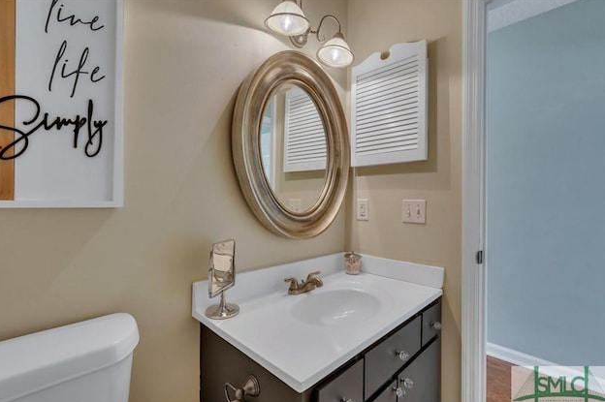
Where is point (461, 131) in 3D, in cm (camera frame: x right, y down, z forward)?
(69, -30, 126)

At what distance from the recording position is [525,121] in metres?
2.08

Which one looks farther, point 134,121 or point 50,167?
point 134,121

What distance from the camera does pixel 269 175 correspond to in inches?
47.7

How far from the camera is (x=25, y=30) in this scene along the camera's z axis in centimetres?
70

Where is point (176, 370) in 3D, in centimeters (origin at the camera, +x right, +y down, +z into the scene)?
(-43, 58, 98)

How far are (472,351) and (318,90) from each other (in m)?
1.36

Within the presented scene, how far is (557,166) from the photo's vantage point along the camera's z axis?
197 cm

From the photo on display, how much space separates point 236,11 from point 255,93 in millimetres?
329

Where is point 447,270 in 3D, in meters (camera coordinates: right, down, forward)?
(0.65, 0.31, 1.29)

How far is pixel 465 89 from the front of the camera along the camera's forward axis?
1245 mm

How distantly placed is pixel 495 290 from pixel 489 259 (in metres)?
0.24

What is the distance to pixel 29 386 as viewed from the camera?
0.59m

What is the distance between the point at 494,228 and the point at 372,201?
52.0 inches

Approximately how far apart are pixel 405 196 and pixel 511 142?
1318 mm

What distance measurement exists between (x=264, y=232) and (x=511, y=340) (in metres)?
2.18

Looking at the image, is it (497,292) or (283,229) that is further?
(497,292)

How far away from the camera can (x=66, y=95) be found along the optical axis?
0.76 meters

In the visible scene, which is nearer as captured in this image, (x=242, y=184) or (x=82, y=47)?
(x=82, y=47)

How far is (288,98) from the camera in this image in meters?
1.33

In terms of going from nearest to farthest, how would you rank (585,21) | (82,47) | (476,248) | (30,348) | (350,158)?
1. (30,348)
2. (82,47)
3. (476,248)
4. (350,158)
5. (585,21)

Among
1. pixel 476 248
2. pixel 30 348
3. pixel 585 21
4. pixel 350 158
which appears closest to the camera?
pixel 30 348

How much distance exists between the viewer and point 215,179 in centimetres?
107
